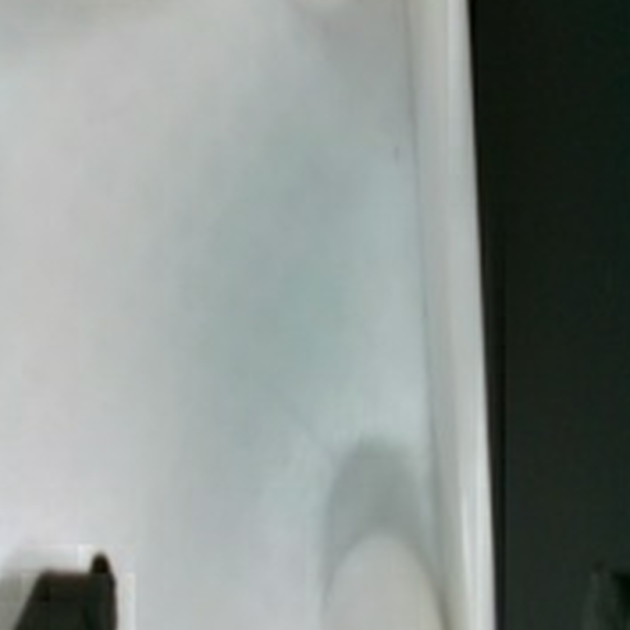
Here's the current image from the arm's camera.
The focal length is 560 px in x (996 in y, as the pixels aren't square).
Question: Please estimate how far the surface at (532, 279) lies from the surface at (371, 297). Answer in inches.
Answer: 2.4 in.

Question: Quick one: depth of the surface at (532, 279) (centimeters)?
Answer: 17.7 cm.

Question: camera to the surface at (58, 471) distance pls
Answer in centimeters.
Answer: 15.2 cm.

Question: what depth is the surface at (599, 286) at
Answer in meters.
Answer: 0.178 m.

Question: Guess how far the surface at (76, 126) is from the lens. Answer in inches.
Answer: 6.6 in.

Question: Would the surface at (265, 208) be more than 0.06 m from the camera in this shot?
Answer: Yes.

